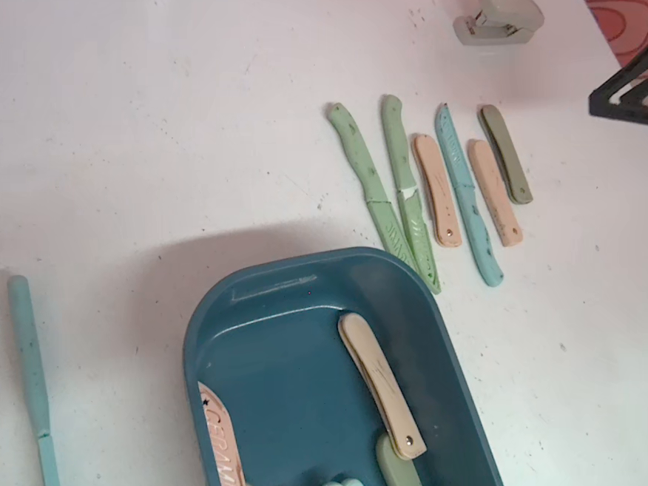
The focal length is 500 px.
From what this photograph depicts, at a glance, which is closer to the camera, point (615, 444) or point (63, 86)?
point (63, 86)

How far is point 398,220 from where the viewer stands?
0.41 metres

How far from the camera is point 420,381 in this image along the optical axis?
328 millimetres

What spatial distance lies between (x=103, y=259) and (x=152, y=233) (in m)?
0.04

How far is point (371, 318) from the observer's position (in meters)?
0.35

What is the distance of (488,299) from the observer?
16.63 inches

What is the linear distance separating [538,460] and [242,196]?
29.2 centimetres

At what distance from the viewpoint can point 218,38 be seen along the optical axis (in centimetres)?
40.3

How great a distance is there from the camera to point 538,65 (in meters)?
0.59

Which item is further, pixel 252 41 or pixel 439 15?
pixel 439 15

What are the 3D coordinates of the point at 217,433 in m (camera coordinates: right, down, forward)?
(-0.062, 0.103, 0.275)

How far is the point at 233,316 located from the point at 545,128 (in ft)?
1.34

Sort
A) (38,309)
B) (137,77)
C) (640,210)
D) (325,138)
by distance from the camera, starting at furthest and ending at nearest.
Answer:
(640,210), (325,138), (137,77), (38,309)

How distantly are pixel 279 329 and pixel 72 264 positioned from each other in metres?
0.13

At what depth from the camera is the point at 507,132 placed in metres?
0.51

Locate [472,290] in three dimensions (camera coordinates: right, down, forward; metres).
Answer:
(0.120, 0.038, 0.418)

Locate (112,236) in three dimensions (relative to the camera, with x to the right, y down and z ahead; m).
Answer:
(-0.134, -0.003, 0.305)

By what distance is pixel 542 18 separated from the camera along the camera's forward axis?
562 millimetres

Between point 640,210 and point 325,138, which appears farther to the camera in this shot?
point 640,210

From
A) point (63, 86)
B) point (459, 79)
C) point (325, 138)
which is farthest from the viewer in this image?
point (459, 79)

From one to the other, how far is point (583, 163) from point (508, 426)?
30.0 cm

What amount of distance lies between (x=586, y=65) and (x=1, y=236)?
25.24 inches

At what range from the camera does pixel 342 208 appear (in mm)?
391
